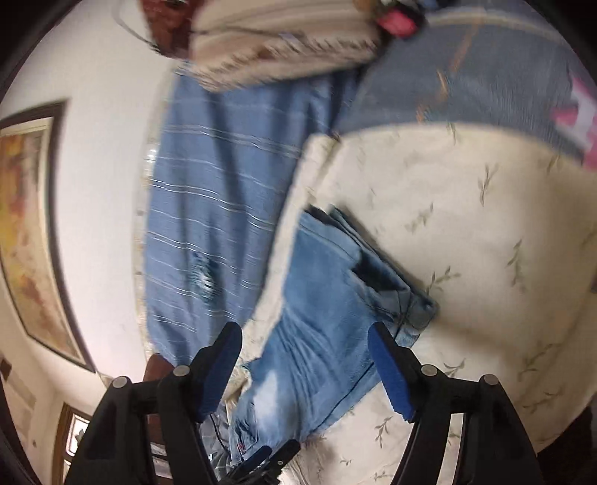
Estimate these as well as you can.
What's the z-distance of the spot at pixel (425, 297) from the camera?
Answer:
The range from the camera to the spot at pixel (425, 297) is 13.6 cm.
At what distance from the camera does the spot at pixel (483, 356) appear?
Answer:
The distance from the camera to the spot at pixel (483, 356) is 8.8 cm.
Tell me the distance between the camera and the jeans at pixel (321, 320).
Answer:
By my estimate, the jeans at pixel (321, 320) are 23.7 cm from the camera.
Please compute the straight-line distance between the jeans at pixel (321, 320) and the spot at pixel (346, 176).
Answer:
A straight line from the jeans at pixel (321, 320) to the spot at pixel (346, 176) would be 17.5 cm long.
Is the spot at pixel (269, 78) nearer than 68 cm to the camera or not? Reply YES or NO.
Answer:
YES
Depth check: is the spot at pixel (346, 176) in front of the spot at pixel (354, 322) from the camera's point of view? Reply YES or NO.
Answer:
NO
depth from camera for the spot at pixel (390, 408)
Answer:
Looking through the camera, the spot at pixel (390, 408) is about 13.9 cm away.
